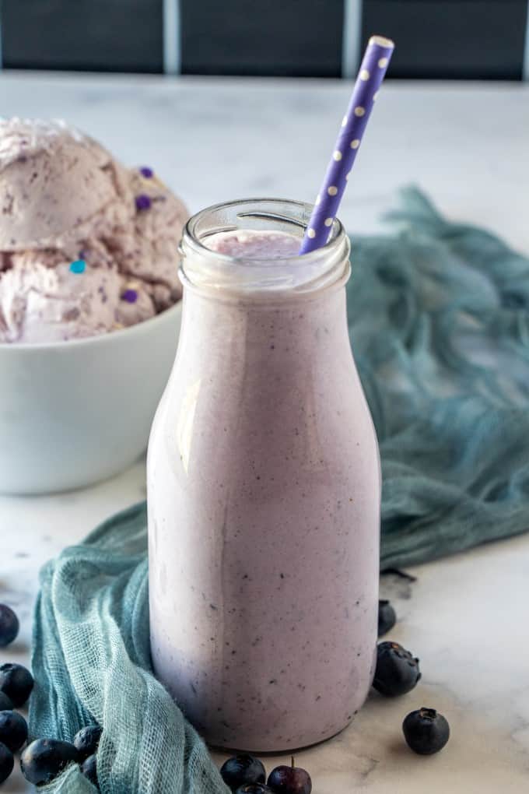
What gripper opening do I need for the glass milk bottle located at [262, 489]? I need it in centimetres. It's about 6.2 centimetres across.
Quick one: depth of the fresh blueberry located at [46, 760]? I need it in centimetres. Close to 53.6 centimetres.
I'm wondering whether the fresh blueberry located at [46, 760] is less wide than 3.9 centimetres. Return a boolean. True
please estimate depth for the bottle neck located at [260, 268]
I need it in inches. I'd say 20.0 inches.
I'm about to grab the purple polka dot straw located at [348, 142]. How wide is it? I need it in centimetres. Around 0.6 centimetres, I'd say.
